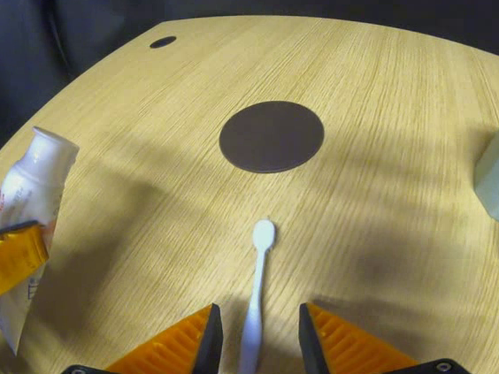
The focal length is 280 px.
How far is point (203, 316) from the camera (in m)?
0.128
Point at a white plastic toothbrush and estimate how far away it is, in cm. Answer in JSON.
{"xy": [251, 314], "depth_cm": 15.2}
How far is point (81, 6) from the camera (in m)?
0.470
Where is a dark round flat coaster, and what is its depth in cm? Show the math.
Position in the image: (270, 136)
Edges: (219, 137), (324, 137)
Apparent span = 324 − 219 = 105 px
Physical span ≈ 9.3 cm
Depth = focal length × physical span / apparent span = 280 × 9.3 / 105 = 24.8 cm
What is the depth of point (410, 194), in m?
0.186
